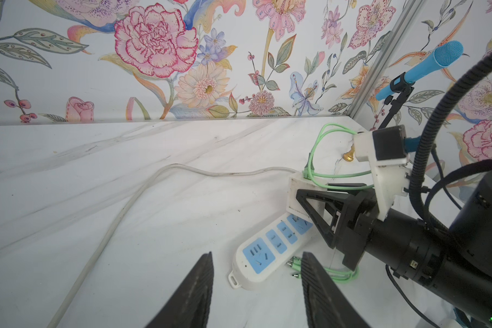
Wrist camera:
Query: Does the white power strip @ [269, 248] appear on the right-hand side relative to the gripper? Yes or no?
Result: Yes
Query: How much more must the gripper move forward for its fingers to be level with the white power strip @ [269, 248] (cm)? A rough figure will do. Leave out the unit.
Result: 11
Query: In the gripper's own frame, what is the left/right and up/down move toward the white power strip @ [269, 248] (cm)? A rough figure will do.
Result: 1 right / 13 down
